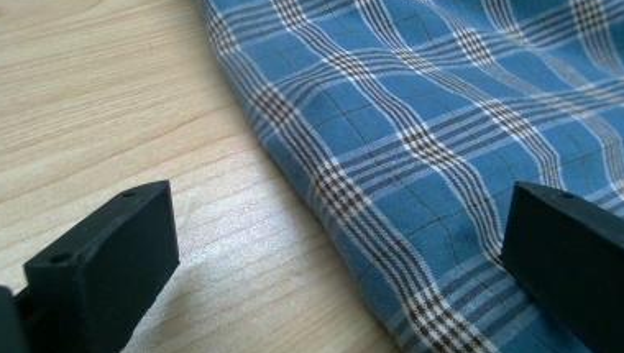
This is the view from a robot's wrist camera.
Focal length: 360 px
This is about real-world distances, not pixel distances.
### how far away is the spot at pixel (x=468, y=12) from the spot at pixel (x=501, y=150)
4.1 inches

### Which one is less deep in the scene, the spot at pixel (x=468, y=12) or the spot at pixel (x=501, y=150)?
The spot at pixel (x=501, y=150)

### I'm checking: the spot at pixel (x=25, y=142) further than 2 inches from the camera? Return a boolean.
True

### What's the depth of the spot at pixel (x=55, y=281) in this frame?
2.1 inches

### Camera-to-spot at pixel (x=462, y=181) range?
4.1 inches

